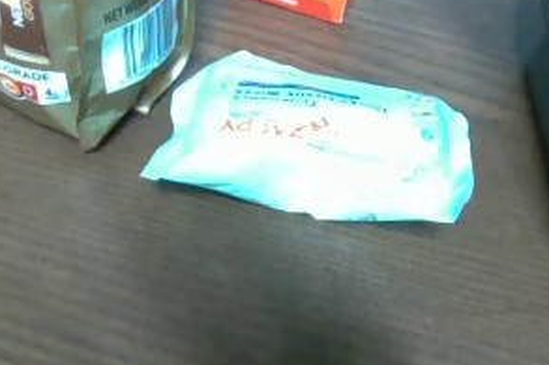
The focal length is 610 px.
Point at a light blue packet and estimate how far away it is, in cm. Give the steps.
Location: (336, 148)
Edges: (174, 110), (473, 180)
Size in pixels = sqrt((473 - 174)**2 + (180 - 110)**2) = 307 px
Physical size ~ 12.6 cm
Depth = focal length * physical size / size in pixels = 610 * 12.6 / 307 = 25.0 cm
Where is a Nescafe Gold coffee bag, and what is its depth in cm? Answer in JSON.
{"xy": [36, 0], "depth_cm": 19.9}
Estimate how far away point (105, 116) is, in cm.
24.9
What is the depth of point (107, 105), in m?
0.25
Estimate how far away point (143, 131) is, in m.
0.27
